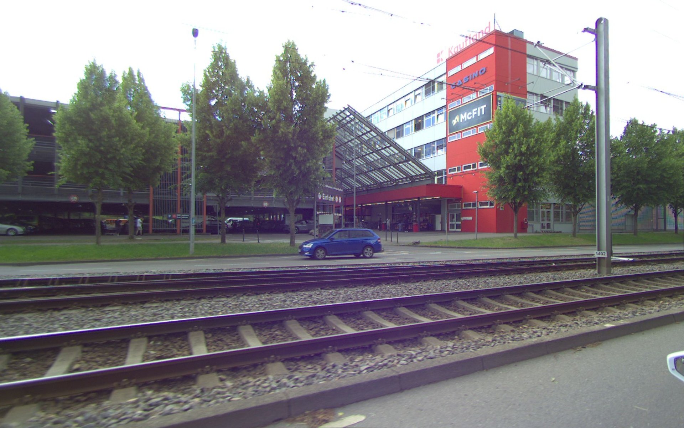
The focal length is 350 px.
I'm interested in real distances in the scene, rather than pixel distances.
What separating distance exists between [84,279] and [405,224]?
130 feet

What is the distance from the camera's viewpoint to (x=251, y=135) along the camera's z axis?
2023 cm

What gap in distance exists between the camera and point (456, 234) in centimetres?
3397

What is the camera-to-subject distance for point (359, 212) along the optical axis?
57.9m

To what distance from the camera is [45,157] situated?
31.7 m

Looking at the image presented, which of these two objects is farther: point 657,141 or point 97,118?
point 657,141

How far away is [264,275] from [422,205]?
39573mm

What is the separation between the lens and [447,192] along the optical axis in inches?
1713

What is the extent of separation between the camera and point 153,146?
2467 centimetres

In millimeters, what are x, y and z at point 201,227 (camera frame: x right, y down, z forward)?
(-14347, 1050, 35093)

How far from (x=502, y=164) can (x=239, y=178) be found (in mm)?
21648

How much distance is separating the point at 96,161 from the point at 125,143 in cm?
177

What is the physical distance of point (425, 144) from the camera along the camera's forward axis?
166 ft

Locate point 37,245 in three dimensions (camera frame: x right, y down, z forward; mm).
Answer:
(-15898, 1456, 18142)

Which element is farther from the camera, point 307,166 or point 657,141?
point 657,141

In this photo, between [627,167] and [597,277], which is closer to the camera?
[597,277]

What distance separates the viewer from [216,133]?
22997 mm

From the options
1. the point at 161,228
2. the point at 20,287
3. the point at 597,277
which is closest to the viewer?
the point at 20,287

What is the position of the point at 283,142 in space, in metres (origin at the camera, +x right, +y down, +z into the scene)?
(-3.63, -4.25, 20.92)

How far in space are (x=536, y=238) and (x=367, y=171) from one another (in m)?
24.9

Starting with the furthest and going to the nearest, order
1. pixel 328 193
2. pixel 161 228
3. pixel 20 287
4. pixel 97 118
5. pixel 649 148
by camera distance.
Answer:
pixel 649 148
pixel 161 228
pixel 328 193
pixel 97 118
pixel 20 287

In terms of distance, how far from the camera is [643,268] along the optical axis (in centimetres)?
1112

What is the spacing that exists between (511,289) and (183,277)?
736cm
